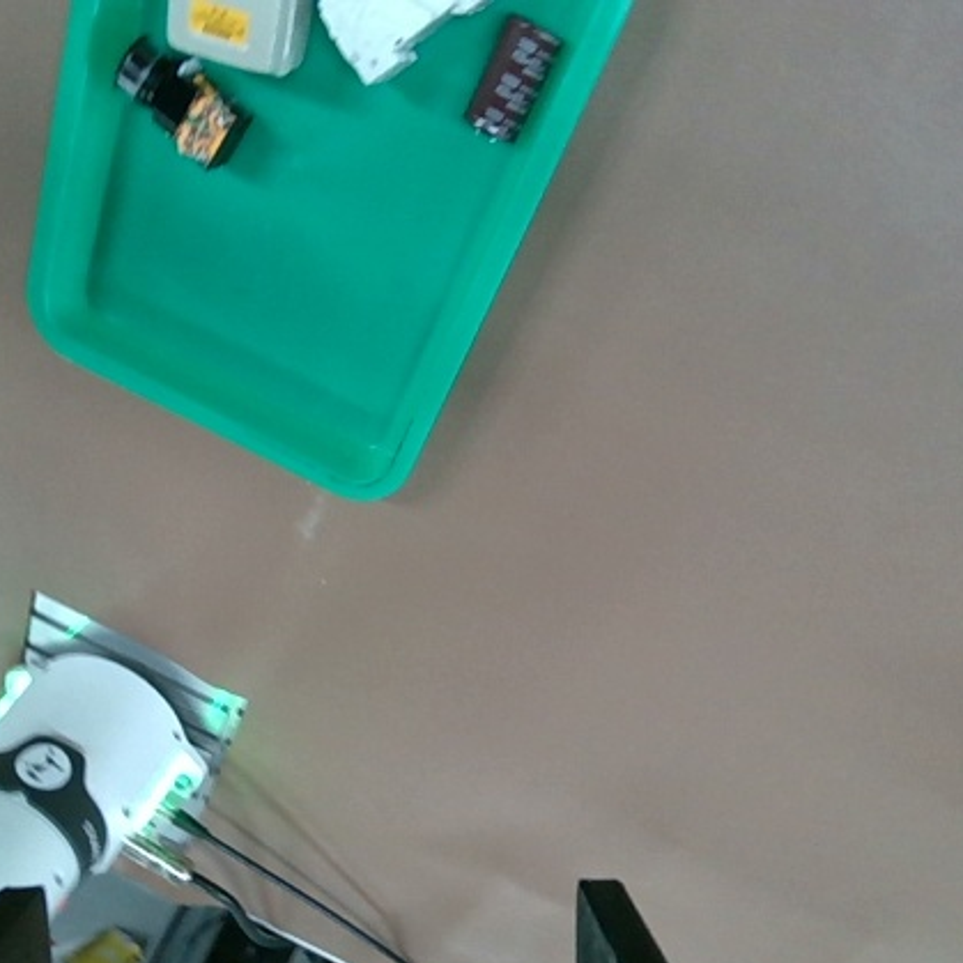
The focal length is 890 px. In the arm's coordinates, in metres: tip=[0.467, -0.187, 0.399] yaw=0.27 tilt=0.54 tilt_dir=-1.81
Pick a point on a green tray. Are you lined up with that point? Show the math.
Green tray: at (293, 297)
Spot straight below the gripper: (558, 300)
Gap right in the image ~ -0.158 m
Gap up in the image ~ -0.007 m
Image right, in the arm's axes = (cos(yaw), sin(yaw)) = (cos(0.27), sin(0.27)) = (0.964, 0.267)
Image up, in the arm's axes = (-sin(yaw), cos(yaw)) = (-0.267, 0.964)
Move = gap right * image right + gap up * image up = -0.158 * (0.964, 0.267) + (-0.007) * (-0.267, 0.964) = (-0.150, -0.049) m
Goal = tip + move = (0.467, -0.187) + (-0.150, -0.049) = (0.317, -0.236) m
Distance to move = sqrt((-0.150)**2 + (-0.049)**2) = 0.158 m
Lined up (within 0.02 m)? 0.158 >= 0.02, so no
